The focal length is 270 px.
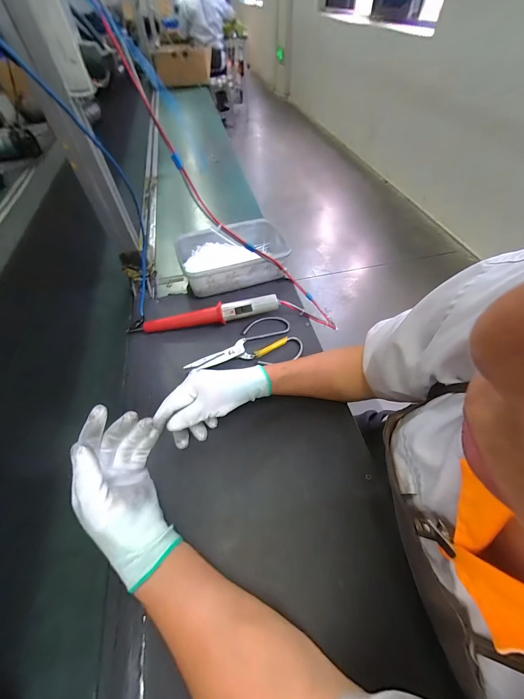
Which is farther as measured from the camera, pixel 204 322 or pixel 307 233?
pixel 307 233

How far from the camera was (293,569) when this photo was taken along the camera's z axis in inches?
11.69

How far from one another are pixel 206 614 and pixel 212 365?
0.990 feet

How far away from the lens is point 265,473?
360 mm

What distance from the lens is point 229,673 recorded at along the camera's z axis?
0.716 feet

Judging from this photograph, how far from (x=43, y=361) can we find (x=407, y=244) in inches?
85.98

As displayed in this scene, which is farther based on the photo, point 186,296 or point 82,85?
point 186,296

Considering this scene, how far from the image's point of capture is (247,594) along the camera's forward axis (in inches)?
10.77

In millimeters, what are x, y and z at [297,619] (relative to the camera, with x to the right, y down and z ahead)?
(36, 270, 270)

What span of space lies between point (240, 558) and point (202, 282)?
0.44 metres

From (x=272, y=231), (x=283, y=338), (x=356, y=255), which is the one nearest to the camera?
(x=283, y=338)

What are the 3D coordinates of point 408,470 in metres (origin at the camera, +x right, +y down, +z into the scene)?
(0.133, 0.110, 0.245)

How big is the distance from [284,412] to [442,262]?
199.9 centimetres

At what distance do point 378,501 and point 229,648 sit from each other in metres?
0.21

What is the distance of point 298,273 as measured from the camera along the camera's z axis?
2.01 metres

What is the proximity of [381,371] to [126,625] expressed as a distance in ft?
1.25

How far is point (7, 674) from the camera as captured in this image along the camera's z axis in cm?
25.8

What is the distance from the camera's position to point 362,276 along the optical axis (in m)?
1.76

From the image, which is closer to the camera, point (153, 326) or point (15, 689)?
point (15, 689)

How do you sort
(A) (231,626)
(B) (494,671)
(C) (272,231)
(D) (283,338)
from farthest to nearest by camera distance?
(C) (272,231)
(D) (283,338)
(A) (231,626)
(B) (494,671)

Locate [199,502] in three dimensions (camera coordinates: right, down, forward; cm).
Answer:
(-7.8, 19.1, 33.6)

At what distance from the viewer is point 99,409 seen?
0.31 metres

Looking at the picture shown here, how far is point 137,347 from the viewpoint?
0.49 m
